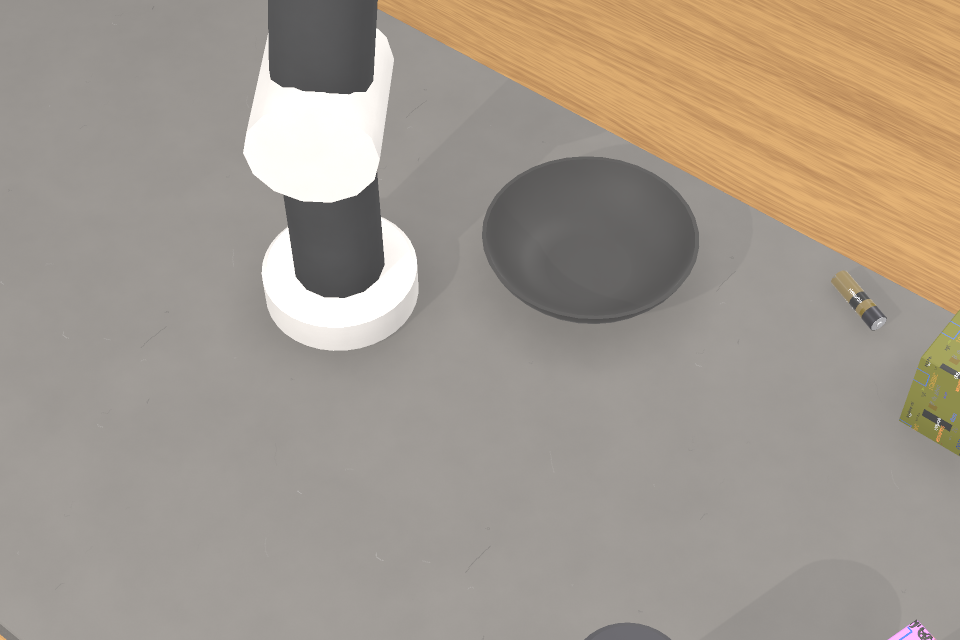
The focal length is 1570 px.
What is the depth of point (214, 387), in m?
1.118
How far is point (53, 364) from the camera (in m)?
1.132
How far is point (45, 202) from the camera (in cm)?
123.1
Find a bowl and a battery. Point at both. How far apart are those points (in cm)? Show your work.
Bowl: pixel (590, 239), depth ≈ 119.8 cm
Battery: pixel (858, 300), depth ≈ 114.8 cm
Offset in the image plane ≈ 19.8 cm
Depth offset = 119.8 - 114.8 = 5.0 cm
Straight-line distance = sqrt(offset in the image plane^2 + depth offset^2) = sqrt(19.8^2 + 5.0^2) = 20.4 cm
